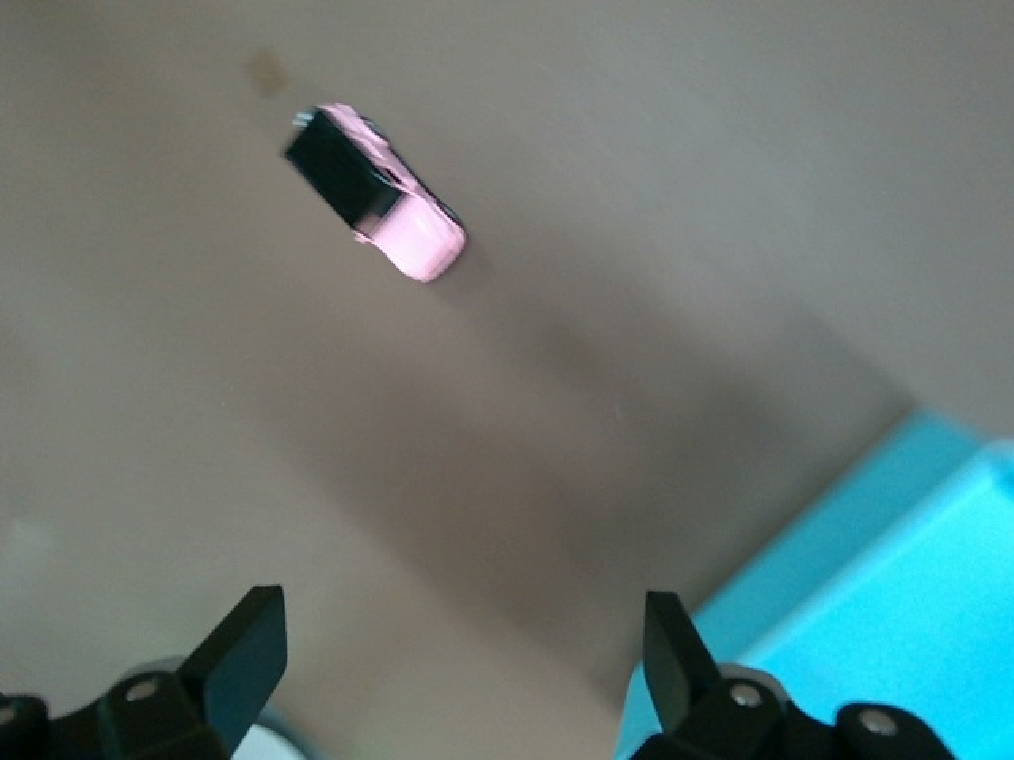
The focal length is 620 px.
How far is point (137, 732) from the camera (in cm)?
9.6
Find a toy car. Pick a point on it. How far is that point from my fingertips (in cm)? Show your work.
Where the fingertips would meet: pixel (470, 605), depth ≈ 16.4 cm
Toy car: pixel (339, 149), depth ≈ 39.0 cm
Forward = object depth - fingertip depth = 39.0 - 16.4 = 22.6 cm
Right of the fingertips ≈ -9.9 cm
Down from the fingertips ≈ -20.9 cm
Straight-line distance = √(forward² + right² + down²) = √(22.6² + (-9.9)² + (-20.9)²) = 32.3 cm
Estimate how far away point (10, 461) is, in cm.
57.0
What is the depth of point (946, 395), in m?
0.388
